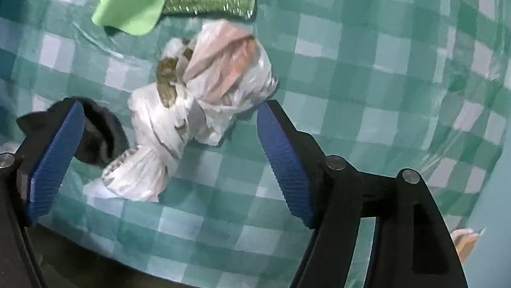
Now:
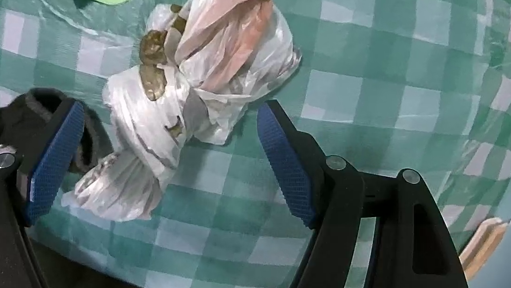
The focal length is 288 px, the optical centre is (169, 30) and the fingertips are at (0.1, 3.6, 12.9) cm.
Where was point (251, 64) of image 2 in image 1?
[239, 85]
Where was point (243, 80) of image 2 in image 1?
[232, 96]
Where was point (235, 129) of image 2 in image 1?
[225, 134]
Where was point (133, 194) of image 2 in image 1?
[147, 177]
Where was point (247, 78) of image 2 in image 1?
[235, 94]
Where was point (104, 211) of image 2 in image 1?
[125, 191]
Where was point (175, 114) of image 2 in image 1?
[182, 118]
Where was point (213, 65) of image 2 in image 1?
[211, 84]
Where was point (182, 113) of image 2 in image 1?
[187, 117]
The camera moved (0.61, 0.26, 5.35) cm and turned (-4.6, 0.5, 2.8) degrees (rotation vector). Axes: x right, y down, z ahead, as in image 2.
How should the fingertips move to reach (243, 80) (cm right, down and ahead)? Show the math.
In image 1: (232, 96)
Lens distortion: small
Without the rotation = (232, 96) rotated by (4.6, -0.5, -2.8) degrees = (231, 69)
Parallax in x = 231 − 243 = -12 px
Pixels from centre = 231 − 169 = 62 px
Depth = (focal length × move right − pixels from centre × move ahead) / parallax = (288 × 0.61 − 62 × 5.35) / (-12) = (175.68 − 331.7) / (-12) = -156.02 / (-12) = 13.0 cm
Right of the camera ≈ 3.4 cm
Down from the camera ≈ 2.4 cm
From the fingertips = (right, down, depth) − fingertips = (3.4, 2.4, 13.0) − (0.1, 3.6, 12.9) = (3.3, -1.2, 0.1) cm
Is that point where the fingertips would close? maybe
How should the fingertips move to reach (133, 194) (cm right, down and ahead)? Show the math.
In image 1: (147, 177)
Lens distortion: large, but it has little effect on this depth
Without the rotation = (147, 177) rotated by (4.6, -0.5, -2.8) degrees = (152, 150)
Parallax in y = 150 − 194 = -44 px
Pixels from centre = 150 − 30 = 120 px
Depth = (focal length × move down − pixels from centre × move ahead) / parallax = (288 × 0.26 − 120 × 5.35) / (-44) = (74.88 − 642) / (-44) = -567.12 / (-44) = 12.9 cm
Right of the camera ≈ -1.8 cm
Down from the camera ≈ 8.4 cm
From the fingertips = (right, down, depth) − fingertips = (-1.8, 8.4, 12.9) − (0.1, 3.6, 12.9) = (-1.9, 4.8, 0.0) cm
Is that point where the fingertips would close? no
